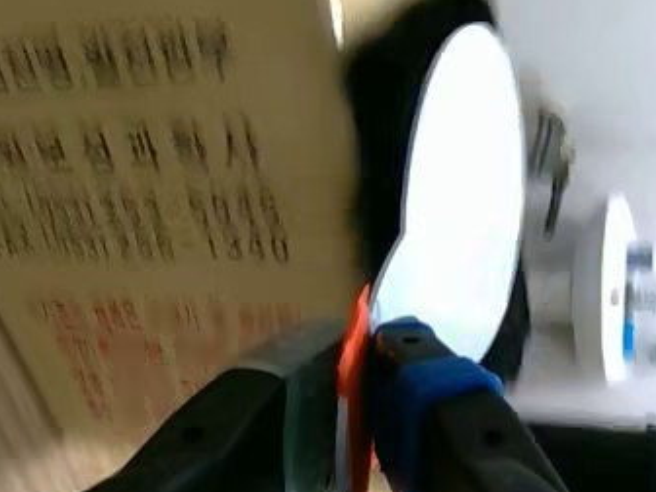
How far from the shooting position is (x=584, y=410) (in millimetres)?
2340

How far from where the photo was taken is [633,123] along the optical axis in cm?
221.4

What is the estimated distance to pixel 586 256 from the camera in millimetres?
2089

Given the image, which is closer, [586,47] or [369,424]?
[369,424]

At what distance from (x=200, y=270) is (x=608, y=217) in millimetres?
2068

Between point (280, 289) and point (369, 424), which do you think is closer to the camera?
point (369, 424)

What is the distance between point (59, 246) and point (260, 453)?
9.5cm

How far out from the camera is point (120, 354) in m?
0.180

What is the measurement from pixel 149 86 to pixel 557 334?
2.430 meters

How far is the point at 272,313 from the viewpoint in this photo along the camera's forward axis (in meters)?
0.151

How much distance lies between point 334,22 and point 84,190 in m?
0.065

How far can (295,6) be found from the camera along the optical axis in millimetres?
119

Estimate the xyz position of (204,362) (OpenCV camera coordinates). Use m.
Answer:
(-0.026, 0.025, 0.169)

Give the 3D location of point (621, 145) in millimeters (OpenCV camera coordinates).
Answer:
(930, -322, 2363)

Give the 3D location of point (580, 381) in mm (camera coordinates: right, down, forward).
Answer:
(815, 436, 2364)

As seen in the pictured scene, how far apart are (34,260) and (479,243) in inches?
3.81

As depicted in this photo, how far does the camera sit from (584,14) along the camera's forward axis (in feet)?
5.753

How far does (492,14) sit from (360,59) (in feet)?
0.189

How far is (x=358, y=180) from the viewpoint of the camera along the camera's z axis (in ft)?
0.420

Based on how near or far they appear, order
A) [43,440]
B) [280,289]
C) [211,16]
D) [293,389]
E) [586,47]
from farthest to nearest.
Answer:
1. [586,47]
2. [43,440]
3. [280,289]
4. [211,16]
5. [293,389]

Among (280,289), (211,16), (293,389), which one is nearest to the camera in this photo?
(293,389)

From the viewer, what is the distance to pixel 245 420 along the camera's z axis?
0.089m

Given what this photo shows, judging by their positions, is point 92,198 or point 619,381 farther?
point 619,381
